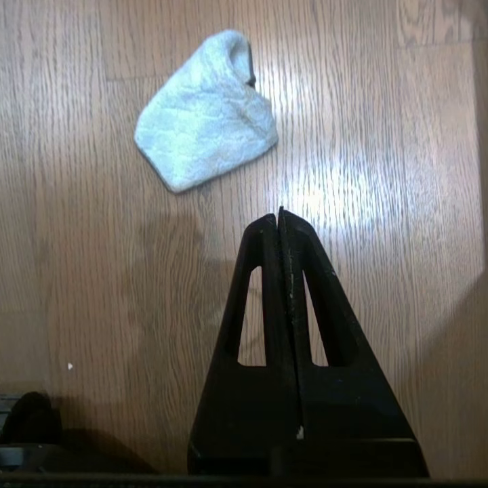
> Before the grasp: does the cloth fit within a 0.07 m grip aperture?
No.
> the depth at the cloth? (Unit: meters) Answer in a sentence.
Judging by eye, the cloth is 0.532 m from the camera.
